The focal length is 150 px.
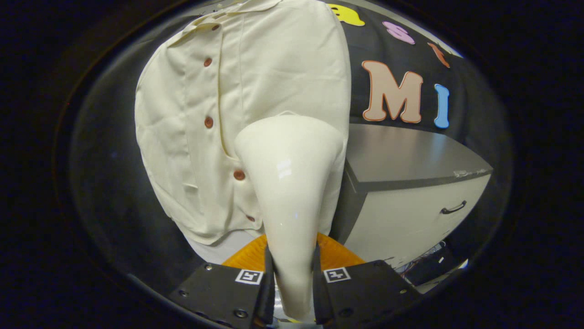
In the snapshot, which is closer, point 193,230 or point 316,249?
point 316,249

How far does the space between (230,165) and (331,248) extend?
0.489ft

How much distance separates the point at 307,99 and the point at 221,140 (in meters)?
0.11

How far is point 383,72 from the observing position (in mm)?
378

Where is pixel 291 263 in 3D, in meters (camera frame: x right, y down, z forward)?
(-0.004, 0.080, 0.087)

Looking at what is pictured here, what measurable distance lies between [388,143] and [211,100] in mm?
293

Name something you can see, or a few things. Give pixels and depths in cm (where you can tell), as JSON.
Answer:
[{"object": "cream steamer", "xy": [289, 183]}, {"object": "hanging shirt", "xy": [237, 91], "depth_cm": 12.9}]

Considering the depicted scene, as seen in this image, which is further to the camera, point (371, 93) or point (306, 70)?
point (371, 93)

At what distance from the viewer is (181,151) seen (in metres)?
0.16

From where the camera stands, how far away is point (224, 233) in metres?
0.22

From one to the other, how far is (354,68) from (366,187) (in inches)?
21.16

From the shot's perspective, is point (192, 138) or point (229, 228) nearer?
point (192, 138)

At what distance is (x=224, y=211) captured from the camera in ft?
0.64

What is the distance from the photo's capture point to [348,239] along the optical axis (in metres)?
0.19

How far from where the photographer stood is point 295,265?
3.41 inches

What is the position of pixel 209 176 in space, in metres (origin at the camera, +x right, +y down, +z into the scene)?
(-0.115, 0.011, 0.171)

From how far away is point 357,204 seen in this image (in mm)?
153

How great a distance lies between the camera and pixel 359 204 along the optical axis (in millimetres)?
151
